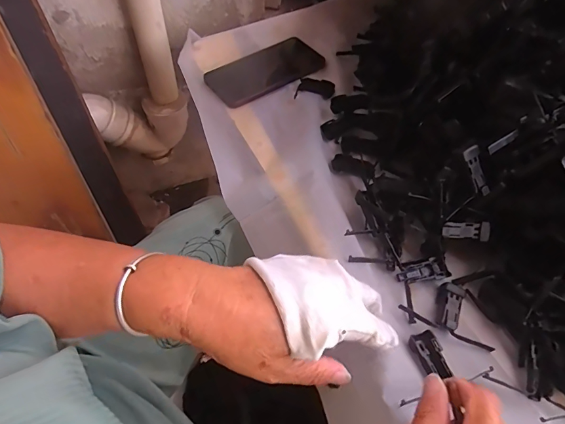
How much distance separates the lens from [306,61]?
0.548 m

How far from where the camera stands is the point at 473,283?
14.14 inches

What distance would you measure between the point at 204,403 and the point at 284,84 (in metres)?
0.461

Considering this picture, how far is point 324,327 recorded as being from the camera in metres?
0.231

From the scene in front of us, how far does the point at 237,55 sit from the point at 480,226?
407mm

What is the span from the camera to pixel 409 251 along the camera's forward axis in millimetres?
385

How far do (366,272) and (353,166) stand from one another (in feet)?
0.435

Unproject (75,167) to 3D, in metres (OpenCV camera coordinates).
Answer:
(-0.334, -0.071, 0.615)

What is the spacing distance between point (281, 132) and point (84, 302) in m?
0.294

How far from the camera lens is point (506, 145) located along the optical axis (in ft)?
1.072

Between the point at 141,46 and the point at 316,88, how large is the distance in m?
0.312

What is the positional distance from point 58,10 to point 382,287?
1.986 ft

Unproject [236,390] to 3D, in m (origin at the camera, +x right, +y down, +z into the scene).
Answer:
(-0.065, 0.255, 0.547)

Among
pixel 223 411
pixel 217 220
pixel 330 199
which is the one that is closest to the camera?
pixel 330 199

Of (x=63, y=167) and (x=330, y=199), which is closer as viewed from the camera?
(x=330, y=199)

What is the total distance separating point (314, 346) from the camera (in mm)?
230

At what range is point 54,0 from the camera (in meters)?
0.550

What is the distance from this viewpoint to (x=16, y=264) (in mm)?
261

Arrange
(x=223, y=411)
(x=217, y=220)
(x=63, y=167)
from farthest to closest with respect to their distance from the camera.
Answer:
1. (x=63, y=167)
2. (x=223, y=411)
3. (x=217, y=220)

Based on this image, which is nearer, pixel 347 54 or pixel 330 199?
pixel 330 199

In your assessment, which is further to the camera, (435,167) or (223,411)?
(223,411)

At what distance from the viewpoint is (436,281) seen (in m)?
0.366

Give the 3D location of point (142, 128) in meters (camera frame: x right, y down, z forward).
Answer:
(-0.265, -0.157, 0.722)
